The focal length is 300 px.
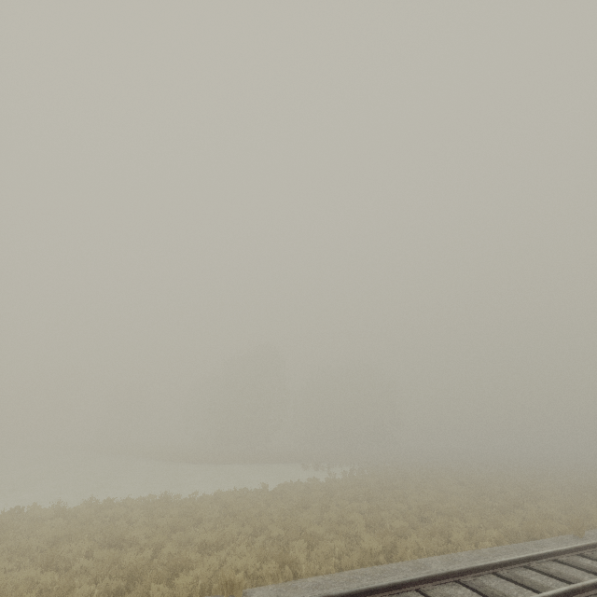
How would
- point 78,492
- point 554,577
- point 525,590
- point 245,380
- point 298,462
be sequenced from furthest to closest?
1. point 245,380
2. point 298,462
3. point 78,492
4. point 554,577
5. point 525,590

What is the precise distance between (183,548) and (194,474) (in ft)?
76.3

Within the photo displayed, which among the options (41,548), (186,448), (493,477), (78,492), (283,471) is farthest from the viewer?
(186,448)

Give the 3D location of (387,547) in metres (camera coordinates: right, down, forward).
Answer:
(2.92, 8.15, 9.79)

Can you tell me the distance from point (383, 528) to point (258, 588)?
21.1ft

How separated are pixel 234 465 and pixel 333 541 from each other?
29.4 meters

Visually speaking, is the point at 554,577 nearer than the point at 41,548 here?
Yes

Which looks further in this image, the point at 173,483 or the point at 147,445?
the point at 147,445

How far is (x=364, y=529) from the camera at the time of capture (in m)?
11.2

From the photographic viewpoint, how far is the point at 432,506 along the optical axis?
15.2m

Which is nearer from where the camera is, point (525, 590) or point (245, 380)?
point (525, 590)

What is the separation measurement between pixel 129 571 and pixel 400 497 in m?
13.8

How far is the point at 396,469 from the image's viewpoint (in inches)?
1220

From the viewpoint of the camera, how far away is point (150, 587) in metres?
6.98

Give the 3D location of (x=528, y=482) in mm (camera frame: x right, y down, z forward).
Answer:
(17753, 14224, 23047)
